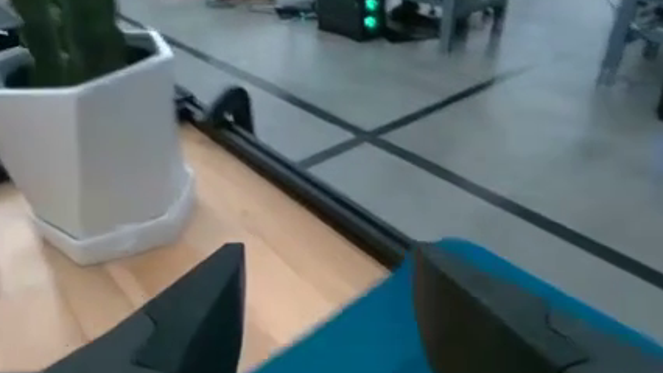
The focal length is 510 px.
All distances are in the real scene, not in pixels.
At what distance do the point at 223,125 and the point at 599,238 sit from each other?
1479 millimetres

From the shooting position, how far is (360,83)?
2.76m

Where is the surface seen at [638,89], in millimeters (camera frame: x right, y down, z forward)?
(1545, -493, 2660)

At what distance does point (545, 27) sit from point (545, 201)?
7.440 ft

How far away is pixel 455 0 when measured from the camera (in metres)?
3.13

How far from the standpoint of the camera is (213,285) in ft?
0.27

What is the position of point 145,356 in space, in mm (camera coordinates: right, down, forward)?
(-22, 21, 60)

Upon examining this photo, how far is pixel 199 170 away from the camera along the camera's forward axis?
1.591 ft

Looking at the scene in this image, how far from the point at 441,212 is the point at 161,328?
1728mm

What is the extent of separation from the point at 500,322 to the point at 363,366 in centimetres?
20.7

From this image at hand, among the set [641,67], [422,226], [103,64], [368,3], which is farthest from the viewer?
[368,3]

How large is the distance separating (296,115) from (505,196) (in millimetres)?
1034

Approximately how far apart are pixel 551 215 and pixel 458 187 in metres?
0.32

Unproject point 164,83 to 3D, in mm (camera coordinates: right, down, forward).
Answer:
(-116, -72, 341)

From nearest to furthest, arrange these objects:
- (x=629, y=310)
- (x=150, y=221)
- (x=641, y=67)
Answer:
(x=150, y=221) < (x=629, y=310) < (x=641, y=67)

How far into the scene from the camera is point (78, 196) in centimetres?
33.3

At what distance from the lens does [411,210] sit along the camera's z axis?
1.76 meters

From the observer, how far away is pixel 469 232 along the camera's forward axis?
1662 millimetres

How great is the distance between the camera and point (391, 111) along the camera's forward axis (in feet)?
8.00

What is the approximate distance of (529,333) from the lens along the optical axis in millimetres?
69

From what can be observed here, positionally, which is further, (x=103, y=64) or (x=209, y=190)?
(x=209, y=190)

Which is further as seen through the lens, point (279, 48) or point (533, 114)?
point (279, 48)

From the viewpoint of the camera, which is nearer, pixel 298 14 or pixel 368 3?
pixel 368 3
